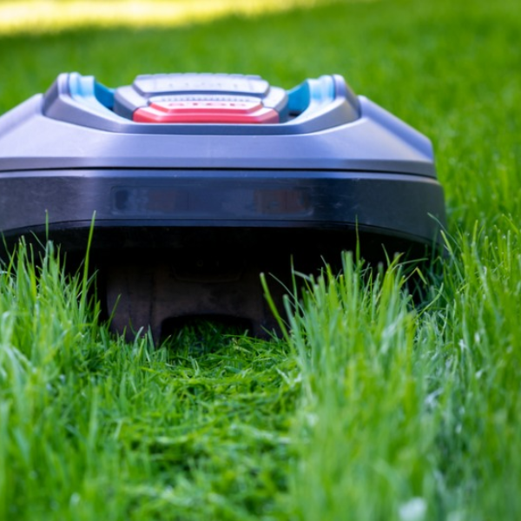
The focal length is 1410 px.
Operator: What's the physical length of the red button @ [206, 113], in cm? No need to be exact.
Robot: 12 centimeters
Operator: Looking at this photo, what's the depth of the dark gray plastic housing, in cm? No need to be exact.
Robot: 112 centimeters
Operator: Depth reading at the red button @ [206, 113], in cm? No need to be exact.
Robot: 117 centimeters
